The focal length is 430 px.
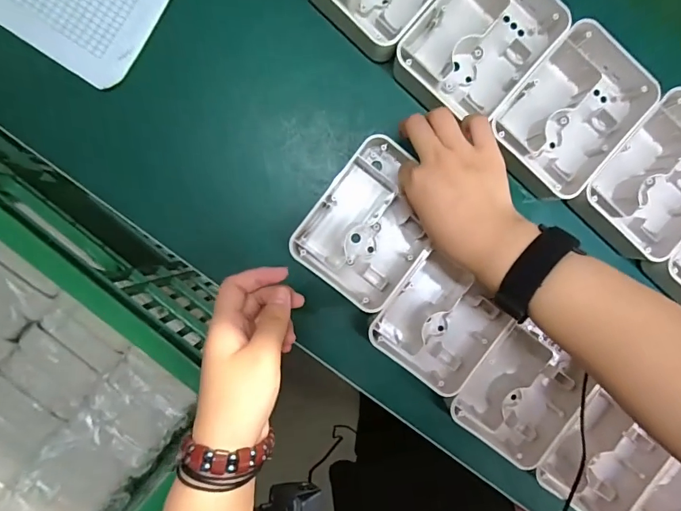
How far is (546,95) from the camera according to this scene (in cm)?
38.5

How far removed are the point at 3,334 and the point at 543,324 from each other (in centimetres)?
71.0

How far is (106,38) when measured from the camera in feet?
1.281

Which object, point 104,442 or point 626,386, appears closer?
point 626,386

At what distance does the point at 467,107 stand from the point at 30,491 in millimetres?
770

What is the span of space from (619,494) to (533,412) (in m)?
0.106

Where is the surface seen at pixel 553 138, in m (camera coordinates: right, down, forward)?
(0.194, -0.106, 0.384)

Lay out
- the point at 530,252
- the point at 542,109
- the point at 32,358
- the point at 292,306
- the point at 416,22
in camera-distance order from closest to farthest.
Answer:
the point at 530,252, the point at 292,306, the point at 416,22, the point at 542,109, the point at 32,358

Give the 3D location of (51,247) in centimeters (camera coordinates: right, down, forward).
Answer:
(-21.8, -0.6, 34.5)

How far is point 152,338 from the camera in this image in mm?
345

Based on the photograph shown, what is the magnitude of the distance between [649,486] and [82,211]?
613 mm

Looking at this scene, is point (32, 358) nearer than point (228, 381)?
No

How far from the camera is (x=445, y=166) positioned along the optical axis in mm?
308

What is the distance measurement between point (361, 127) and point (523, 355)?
0.857 feet

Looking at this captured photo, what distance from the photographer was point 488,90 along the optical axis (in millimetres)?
381

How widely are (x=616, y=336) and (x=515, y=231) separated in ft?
0.288

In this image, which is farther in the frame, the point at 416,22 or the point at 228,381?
the point at 416,22

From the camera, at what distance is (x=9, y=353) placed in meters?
0.651

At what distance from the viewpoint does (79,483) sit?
2.152 feet

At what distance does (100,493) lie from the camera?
65.8 cm

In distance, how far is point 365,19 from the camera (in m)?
0.374

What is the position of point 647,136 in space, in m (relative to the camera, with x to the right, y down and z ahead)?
(0.282, -0.109, 0.380)

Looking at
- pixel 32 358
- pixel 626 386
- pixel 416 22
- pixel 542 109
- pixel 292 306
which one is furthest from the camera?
pixel 32 358
